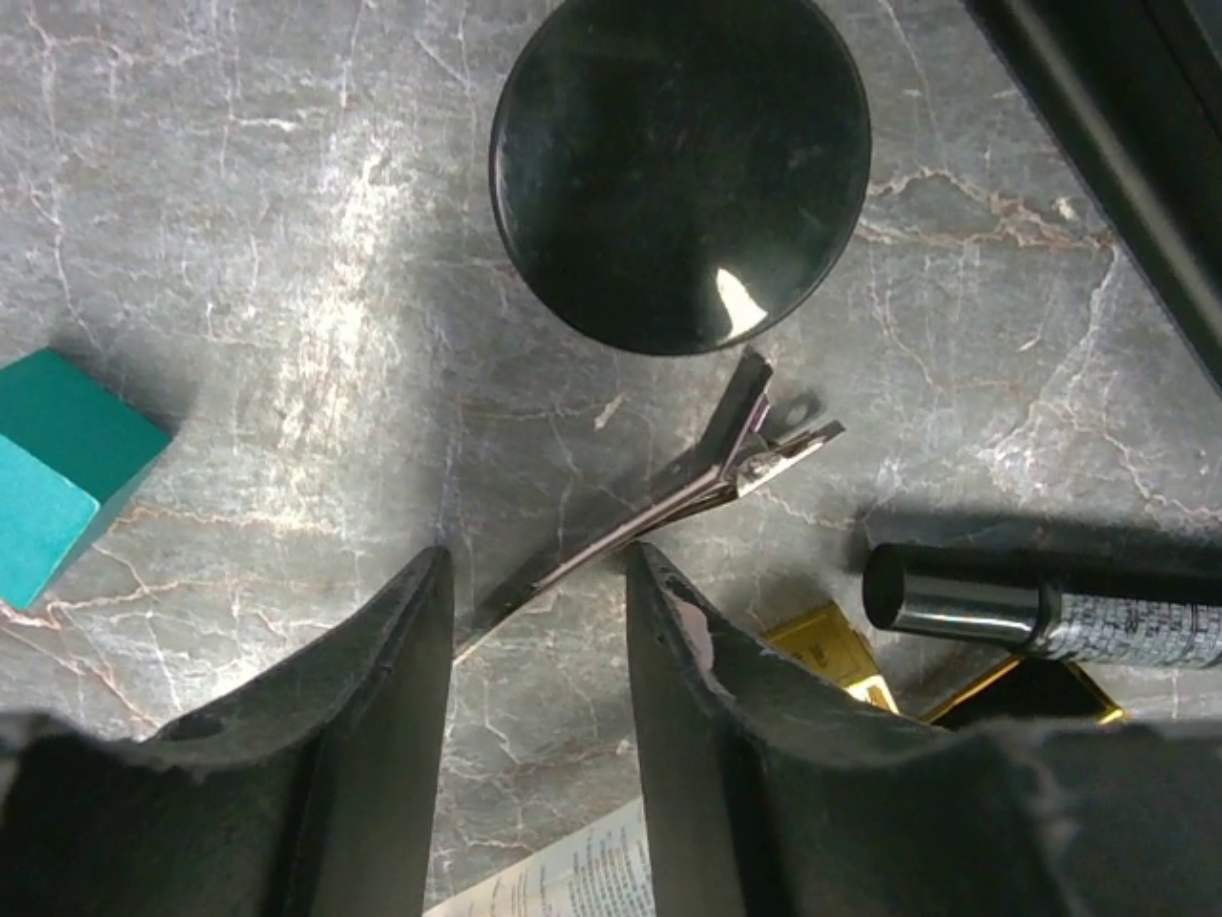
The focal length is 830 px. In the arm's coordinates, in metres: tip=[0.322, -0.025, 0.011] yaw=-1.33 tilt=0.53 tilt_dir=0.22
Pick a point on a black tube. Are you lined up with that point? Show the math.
Black tube: pixel (1077, 610)
Going straight down, the gripper lands at: (536, 558)
Offset right in the picture ≈ 0.090 m
Offset up in the picture ≈ -0.003 m
Picture right, in the arm's axes = (cos(yaw), sin(yaw)) = (cos(-1.33), sin(-1.33)) = (0.238, -0.971)
Picture up, in the arm's axes = (-sin(yaw), cos(yaw)) = (0.971, 0.238)
Move = offset right × picture right + offset up × picture up = 0.090 × (0.238, -0.971) + (-0.003) × (0.971, 0.238) = (0.019, -0.088) m
New position = tip + move = (0.322, -0.025) + (0.019, -0.088) = (0.341, -0.113) m
Distance to move = √(0.019² + (-0.088)²) = 0.090 m
Lined up (within 0.02 m)? 0.090 ≥ 0.02, so no
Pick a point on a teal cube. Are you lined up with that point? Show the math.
Teal cube: pixel (37, 449)
Going straight down, the gripper lands at: (536, 558)
Offset right in the picture ≈ -0.072 m
Offset up in the picture ≈ 0.030 m
Picture right, in the arm's axes = (cos(yaw), sin(yaw)) = (cos(-1.33), sin(-1.33)) = (0.238, -0.971)
Picture up, in the arm's axes = (-sin(yaw), cos(yaw)) = (0.971, 0.238)
Move = offset right × picture right + offset up × picture up = -0.072 × (0.238, -0.971) + 0.030 × (0.971, 0.238) = (0.012, 0.077) m
New position = tip + move = (0.322, -0.025) + (0.012, 0.077) = (0.334, 0.052) m
Distance to move = √(0.012² + 0.077²) = 0.078 m
Lined up (within 0.02 m)? 0.078 ≥ 0.02, so no
